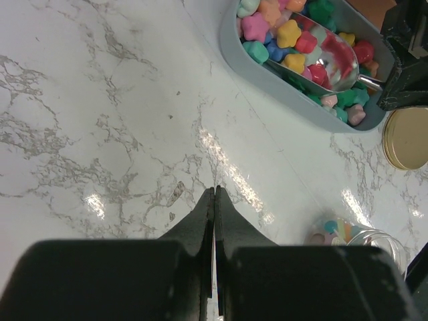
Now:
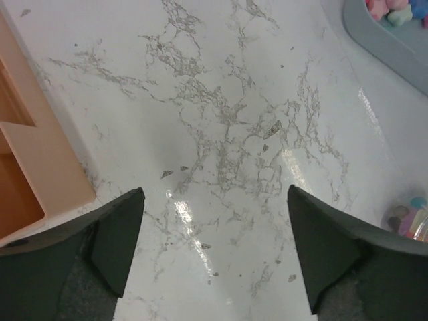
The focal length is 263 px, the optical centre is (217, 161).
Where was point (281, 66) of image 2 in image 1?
[170, 116]
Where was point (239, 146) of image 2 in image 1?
[139, 223]
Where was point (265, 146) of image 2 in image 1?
[171, 214]
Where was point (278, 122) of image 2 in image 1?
[180, 183]
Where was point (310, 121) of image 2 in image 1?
[216, 172]
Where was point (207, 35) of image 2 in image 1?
[62, 94]
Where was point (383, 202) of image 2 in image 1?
[301, 233]
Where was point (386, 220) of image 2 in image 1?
hidden
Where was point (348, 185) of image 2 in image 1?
[267, 227]
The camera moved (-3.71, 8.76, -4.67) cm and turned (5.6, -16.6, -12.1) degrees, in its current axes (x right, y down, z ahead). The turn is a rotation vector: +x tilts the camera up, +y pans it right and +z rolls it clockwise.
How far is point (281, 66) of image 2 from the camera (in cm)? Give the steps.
Match in image 1: (170, 116)
Lens distortion: small
Without the rotation = (170, 116) rotated by (-5.6, 16.6, 12.1) degrees = (254, 142)
Parallax in y = 142 - 66 = 76 px
Pixels from centre = 142 - 161 = -19 px
Depth = (focal length · move down - pixels from centre · move ahead) / parallax = (263 · 8.76 - (-19) · (-4.67)) / 76 = (2303.88 - 88.73) / 76 = 2215.15 / 76 = 29.1 cm
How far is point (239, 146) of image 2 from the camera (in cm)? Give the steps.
Match in image 1: (139, 223)
Lens distortion: small
Without the rotation = (139, 223) rotated by (-5.6, 16.6, 12.1) degrees = (202, 237)
Parallax in y = 237 - 146 = 91 px
Pixels from centre = 237 - 161 = 76 px
Depth = (focal length · move down - pixels from centre · move ahead) / parallax = (263 · 8.76 - 76 · (-4.67)) / 91 = (2303.88 - (-354.92)) / 91 = 2658.8 / 91 = 29.2 cm
